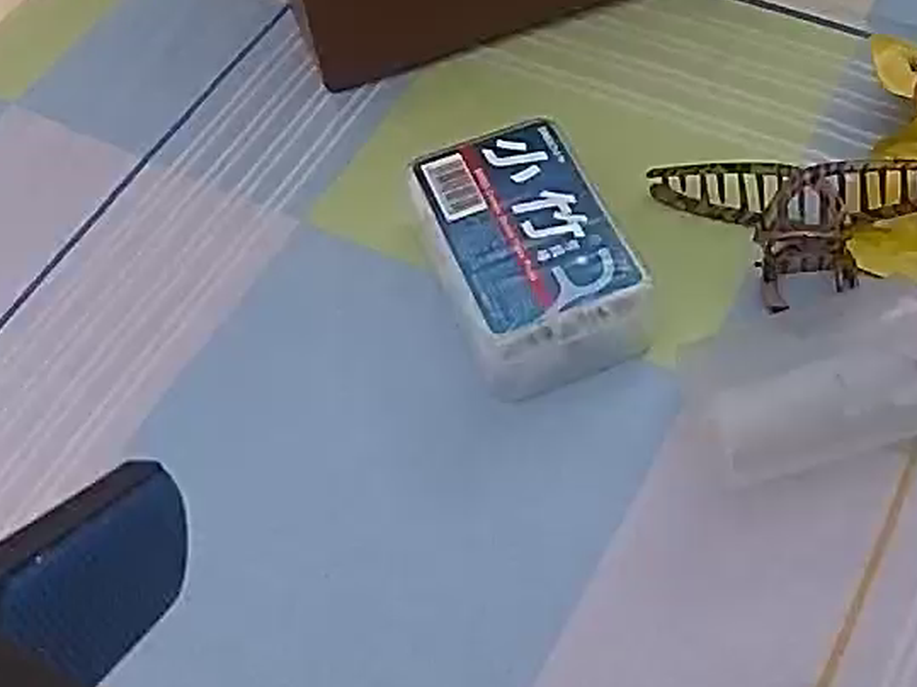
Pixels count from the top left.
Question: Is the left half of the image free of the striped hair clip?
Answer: yes

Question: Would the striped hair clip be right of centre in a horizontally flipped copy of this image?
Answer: no

